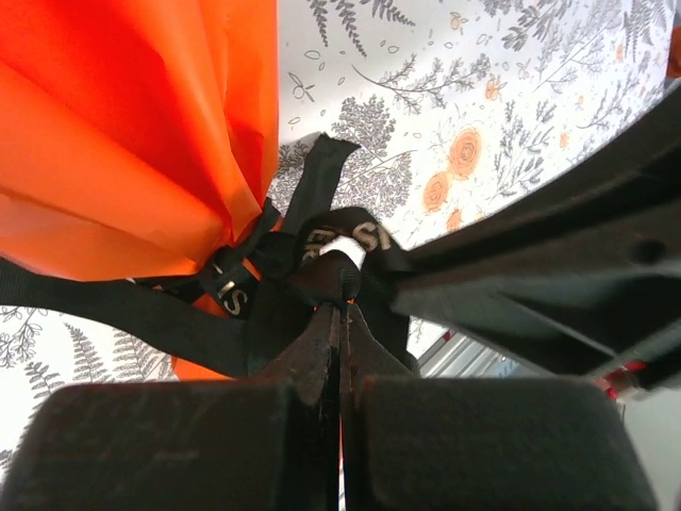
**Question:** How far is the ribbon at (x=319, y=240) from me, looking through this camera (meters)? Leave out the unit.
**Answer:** 0.156

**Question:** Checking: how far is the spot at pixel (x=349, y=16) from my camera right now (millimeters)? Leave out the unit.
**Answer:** 229

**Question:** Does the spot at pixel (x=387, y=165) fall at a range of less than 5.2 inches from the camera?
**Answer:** Nope.

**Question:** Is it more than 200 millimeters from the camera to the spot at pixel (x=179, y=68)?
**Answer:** Nope.

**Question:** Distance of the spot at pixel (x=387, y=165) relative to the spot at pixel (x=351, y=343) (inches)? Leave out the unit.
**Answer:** 7.9

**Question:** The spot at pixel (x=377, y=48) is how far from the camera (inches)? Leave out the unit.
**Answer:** 9.7

